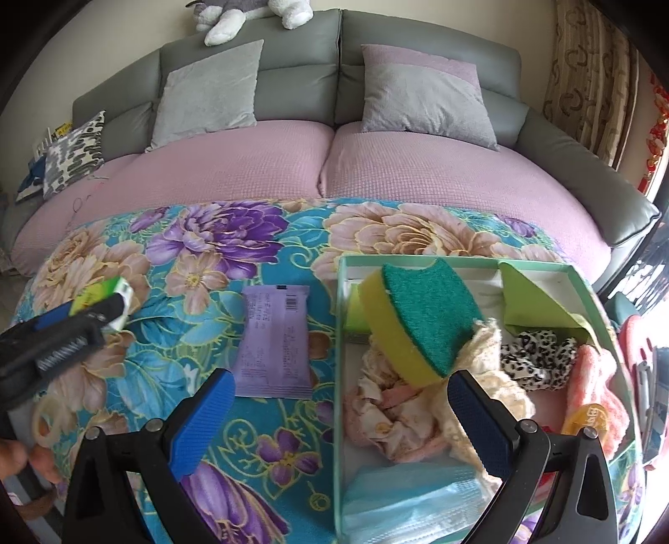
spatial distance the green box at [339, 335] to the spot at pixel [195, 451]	13cm
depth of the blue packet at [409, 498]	10cm
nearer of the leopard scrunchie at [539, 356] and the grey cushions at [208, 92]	The leopard scrunchie
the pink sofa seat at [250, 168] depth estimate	42cm
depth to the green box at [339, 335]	18cm
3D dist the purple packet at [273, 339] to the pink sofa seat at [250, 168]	38cm
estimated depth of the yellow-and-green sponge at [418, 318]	14cm
